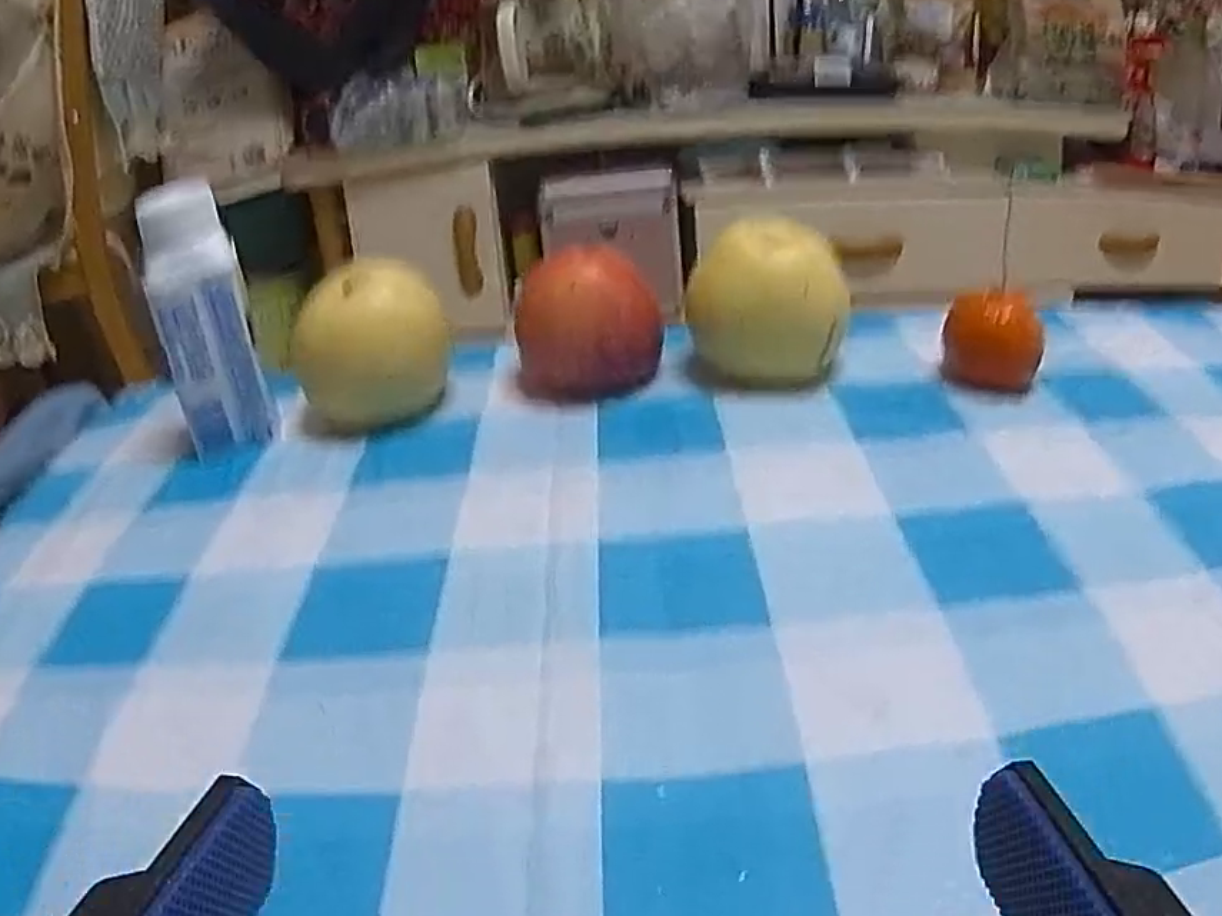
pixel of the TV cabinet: (779,172)
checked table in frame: yes
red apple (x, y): (589,320)
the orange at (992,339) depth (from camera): 14.9 inches
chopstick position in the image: chopstick not visible
